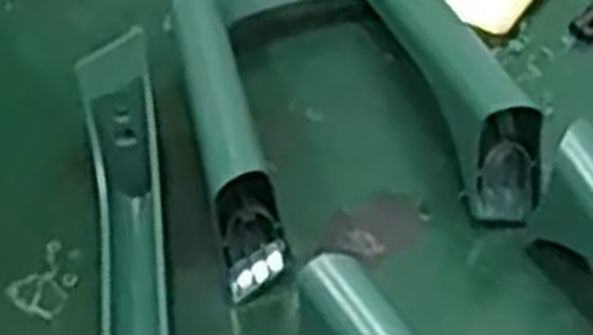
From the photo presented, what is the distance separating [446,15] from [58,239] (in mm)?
177

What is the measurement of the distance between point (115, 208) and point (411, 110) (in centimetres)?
13.5

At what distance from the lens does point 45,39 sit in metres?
0.56

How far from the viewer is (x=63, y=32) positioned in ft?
1.85

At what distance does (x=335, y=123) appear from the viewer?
1.719 ft

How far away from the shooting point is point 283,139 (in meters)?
0.52

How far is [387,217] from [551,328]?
7.9 cm

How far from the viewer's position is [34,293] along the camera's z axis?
0.47 metres

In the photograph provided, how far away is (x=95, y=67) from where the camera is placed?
1.545 ft

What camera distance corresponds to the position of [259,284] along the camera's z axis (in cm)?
46.3

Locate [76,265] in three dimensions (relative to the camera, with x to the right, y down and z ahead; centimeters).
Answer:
(-8.5, 3.8, 47.6)

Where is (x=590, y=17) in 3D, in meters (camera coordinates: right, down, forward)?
(0.130, -0.066, 0.540)

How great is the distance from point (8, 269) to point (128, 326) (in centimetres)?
6.7

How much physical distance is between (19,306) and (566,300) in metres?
0.21

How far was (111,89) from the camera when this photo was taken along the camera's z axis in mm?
472

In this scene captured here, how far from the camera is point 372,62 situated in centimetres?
54.1

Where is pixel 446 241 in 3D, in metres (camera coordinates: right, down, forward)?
(0.058, 0.029, 0.475)
